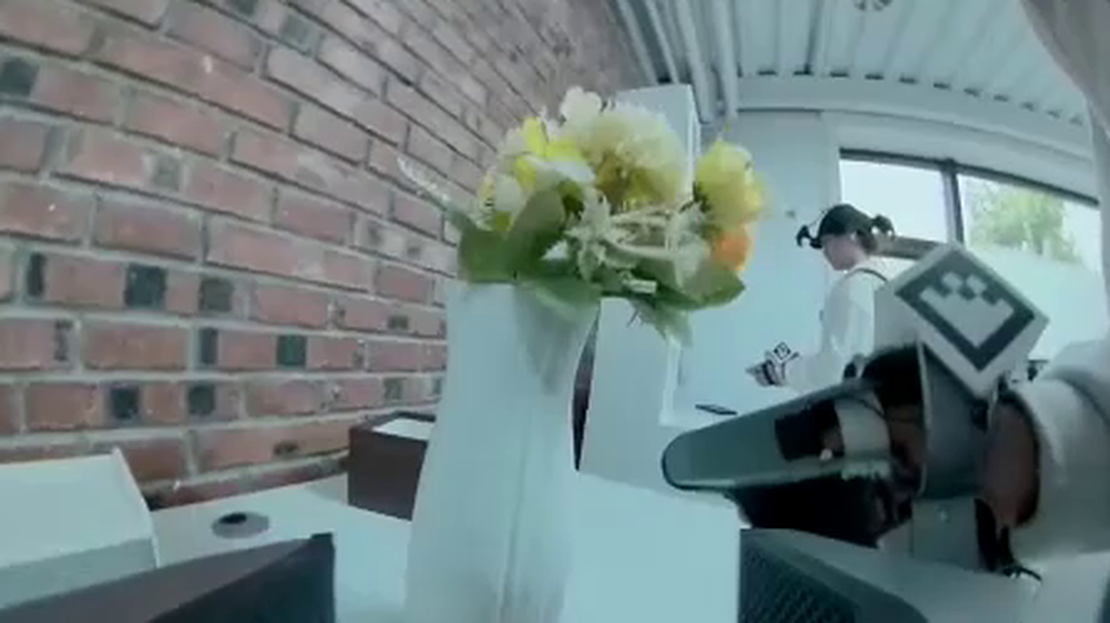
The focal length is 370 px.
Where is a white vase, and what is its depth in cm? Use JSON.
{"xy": [490, 527], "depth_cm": 15.0}
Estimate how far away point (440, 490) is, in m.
0.158
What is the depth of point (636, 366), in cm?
126.1
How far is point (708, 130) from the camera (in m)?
2.222
